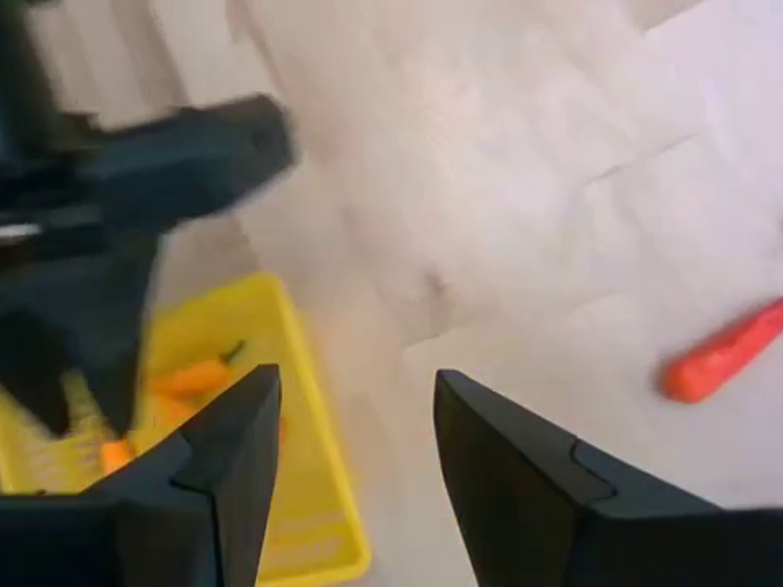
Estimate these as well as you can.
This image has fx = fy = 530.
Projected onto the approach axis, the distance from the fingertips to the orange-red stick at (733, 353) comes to 7.4 centimeters.
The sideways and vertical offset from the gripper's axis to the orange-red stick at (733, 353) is 14.1 centimeters right and 3.0 centimeters down.
